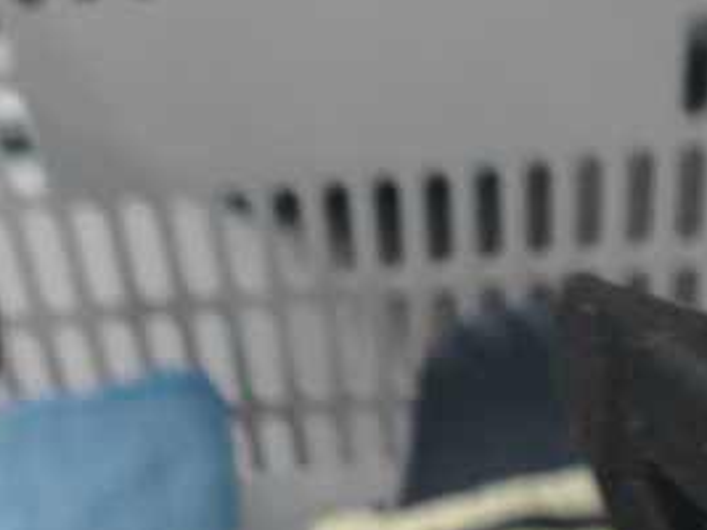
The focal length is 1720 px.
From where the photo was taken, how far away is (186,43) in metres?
0.458

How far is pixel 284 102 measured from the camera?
46.9cm

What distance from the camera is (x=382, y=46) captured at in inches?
18.15

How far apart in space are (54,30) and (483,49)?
0.114 m

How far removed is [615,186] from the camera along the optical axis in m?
0.485

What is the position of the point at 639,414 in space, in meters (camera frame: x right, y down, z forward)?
(0.022, 0.012, 0.134)

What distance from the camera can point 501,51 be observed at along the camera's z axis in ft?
1.521

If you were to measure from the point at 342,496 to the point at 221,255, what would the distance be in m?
0.076

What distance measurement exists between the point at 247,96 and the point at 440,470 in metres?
0.117

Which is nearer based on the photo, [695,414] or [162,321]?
[695,414]

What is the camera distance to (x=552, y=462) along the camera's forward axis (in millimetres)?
418

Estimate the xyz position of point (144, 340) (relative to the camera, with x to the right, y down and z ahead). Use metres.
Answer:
(-0.060, 0.022, 0.488)

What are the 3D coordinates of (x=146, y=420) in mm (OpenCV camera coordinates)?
(-57, 43, 477)

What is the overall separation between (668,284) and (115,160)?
0.162m

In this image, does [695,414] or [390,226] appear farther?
[390,226]

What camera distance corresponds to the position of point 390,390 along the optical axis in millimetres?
501

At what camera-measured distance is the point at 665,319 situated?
13.6 cm

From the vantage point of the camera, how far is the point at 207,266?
19.74 inches

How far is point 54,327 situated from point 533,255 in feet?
0.457

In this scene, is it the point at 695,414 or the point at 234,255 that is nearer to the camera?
the point at 695,414

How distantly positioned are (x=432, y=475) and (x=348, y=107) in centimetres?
10.8
